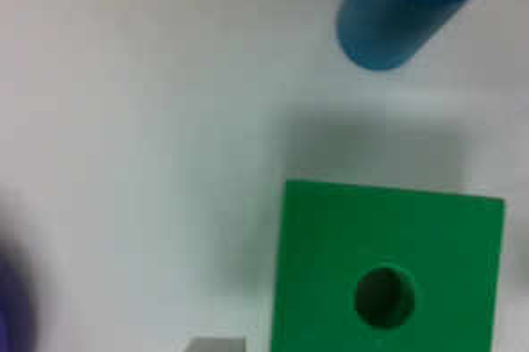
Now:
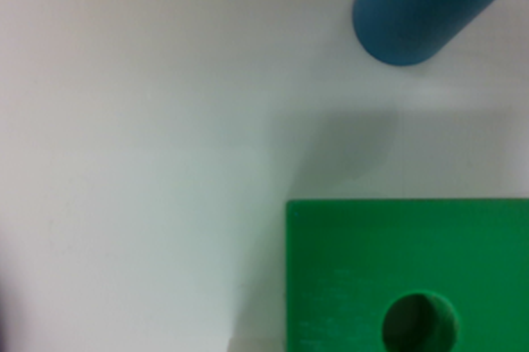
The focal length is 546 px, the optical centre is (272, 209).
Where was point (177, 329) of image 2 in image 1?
[186, 301]
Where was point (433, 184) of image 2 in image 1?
[407, 173]
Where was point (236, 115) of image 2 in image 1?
[236, 114]
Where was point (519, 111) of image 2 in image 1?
[482, 109]
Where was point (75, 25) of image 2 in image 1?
[94, 36]
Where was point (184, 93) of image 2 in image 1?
[190, 95]
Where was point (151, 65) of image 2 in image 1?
[160, 70]
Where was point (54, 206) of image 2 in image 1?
[78, 194]
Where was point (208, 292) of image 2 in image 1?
[212, 268]
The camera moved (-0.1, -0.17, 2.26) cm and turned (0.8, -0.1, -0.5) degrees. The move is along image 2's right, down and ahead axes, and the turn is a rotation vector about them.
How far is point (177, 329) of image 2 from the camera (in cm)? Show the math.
Match in image 1: (186, 301)
Lens distortion: small
With the camera's turn undone = (186, 301) rotated by (-0.8, 0.1, 0.5) degrees = (186, 308)
Disparity in y = 308 - 329 = -21 px
Pixels from centre = 308 - 209 = 99 px
Depth = (focal length * move down - pixels from centre * move ahead) / disparity = (546 * (-0.17) - 99 * 2.26) / (-21) = (-92.82 - 223.74) / (-21) = -316.56 / (-21) = 15.1 cm
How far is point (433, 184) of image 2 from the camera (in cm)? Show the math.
Match in image 1: (407, 173)
Lens distortion: small
With the camera's turn undone = (407, 173) rotated by (-0.8, 0.1, 0.5) degrees = (408, 182)
Disparity in x = 408 - 433 = -25 px
Pixels from centre = 408 - 272 = 136 px
Depth = (focal length * move right - pixels from centre * move ahead) / disparity = (546 * (-0.1) - 136 * 2.26) / (-25) = (-54.6 - 307.36) / (-25) = -361.96 / (-25) = 14.5 cm
